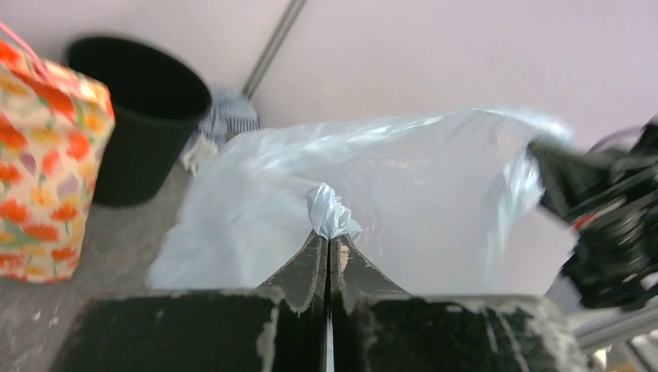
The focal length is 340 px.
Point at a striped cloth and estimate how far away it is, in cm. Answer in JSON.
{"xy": [231, 116], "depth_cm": 98.7}
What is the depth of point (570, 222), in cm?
32.4
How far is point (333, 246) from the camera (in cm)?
11.2
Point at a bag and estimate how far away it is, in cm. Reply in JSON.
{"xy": [56, 108], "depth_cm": 34.4}
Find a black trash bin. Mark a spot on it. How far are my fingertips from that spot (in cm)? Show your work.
Where the fingertips would meet: pixel (329, 229), depth ≈ 14.9 cm
Black trash bin: pixel (161, 98), depth ≈ 70.2 cm
Ahead = object depth - fingertip depth = 70.2 - 14.9 = 55.3 cm
Right of the fingertips ≈ -36.4 cm
Down from the fingertips ≈ -20.5 cm
Straight-line distance = √(ahead² + right² + down²) = √(55.3² + (-36.4)² + (-20.5)²) = 69.3 cm
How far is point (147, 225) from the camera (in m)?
0.703
